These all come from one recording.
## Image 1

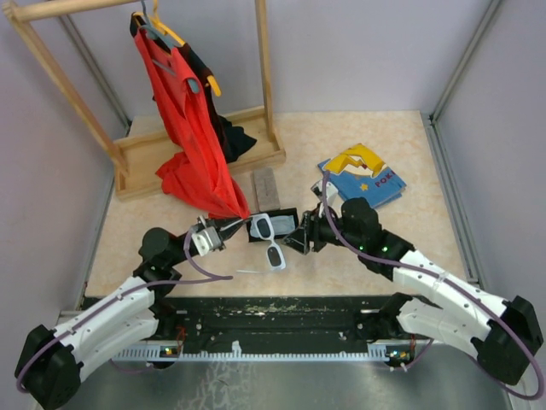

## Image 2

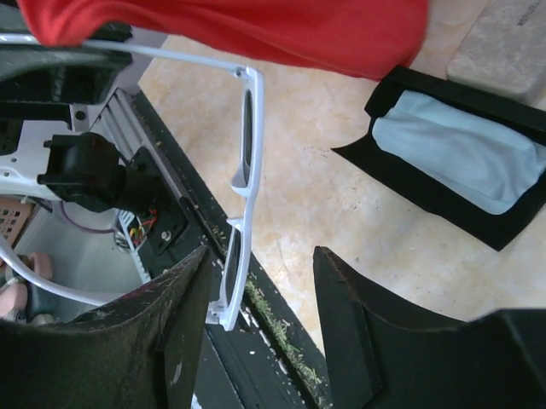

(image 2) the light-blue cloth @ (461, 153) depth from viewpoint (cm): 27
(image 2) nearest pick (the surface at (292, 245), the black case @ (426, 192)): black case @ (426, 192)
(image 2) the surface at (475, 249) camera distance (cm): 26
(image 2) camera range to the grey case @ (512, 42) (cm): 25
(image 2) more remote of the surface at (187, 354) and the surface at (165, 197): surface at (165, 197)
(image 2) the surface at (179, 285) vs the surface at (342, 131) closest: surface at (179, 285)
